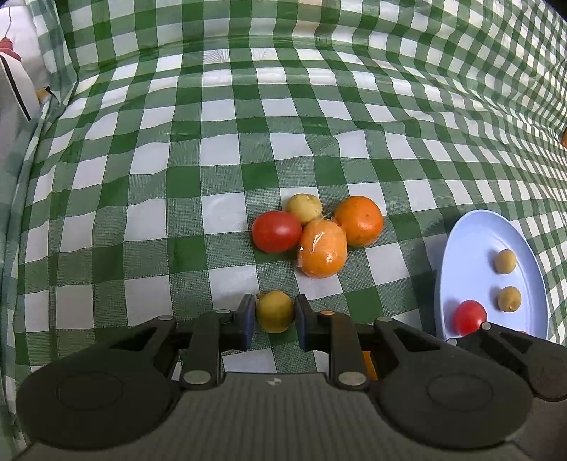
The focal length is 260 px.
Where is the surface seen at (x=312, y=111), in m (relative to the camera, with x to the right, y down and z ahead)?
(0.036, -0.128, 0.246)

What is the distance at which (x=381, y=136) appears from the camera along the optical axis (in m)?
0.242

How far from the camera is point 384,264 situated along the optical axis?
197 millimetres

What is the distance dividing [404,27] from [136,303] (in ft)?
1.600

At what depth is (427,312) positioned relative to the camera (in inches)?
7.19

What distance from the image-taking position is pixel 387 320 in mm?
92

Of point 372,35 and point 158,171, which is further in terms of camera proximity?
point 372,35

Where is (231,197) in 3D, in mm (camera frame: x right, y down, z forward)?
(-34, -29, 195)

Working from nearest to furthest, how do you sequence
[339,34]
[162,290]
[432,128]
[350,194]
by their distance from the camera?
[162,290], [350,194], [432,128], [339,34]

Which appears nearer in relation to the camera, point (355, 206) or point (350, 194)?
point (355, 206)

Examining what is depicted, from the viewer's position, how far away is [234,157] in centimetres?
20.8

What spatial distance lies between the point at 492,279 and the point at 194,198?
291mm

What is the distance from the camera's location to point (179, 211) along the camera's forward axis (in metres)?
0.183

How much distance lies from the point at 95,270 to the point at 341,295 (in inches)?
7.02

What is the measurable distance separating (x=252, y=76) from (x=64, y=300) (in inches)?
11.19

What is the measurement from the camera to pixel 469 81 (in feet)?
1.168

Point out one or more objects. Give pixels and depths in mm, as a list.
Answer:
- red tomato (470, 316): 158 mm
- bare orange (359, 221): 181 mm
- pale blue plate (457, 255): 199 mm
- small yellow fruit (275, 311): 135 mm
- green-and-white checked cloth (220, 167): 203 mm

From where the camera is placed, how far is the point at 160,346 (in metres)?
0.072
